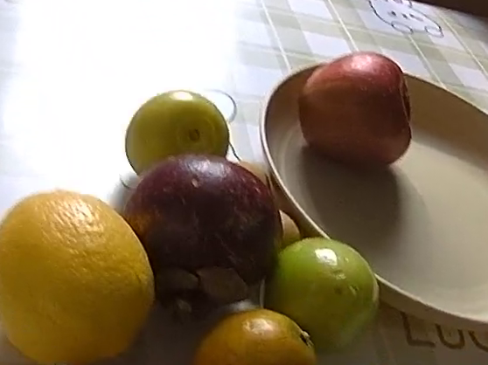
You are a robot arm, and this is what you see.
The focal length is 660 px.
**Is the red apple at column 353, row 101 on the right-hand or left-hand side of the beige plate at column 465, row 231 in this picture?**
left

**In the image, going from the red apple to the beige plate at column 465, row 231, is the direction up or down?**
down

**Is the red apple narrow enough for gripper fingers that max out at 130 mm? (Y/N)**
Y

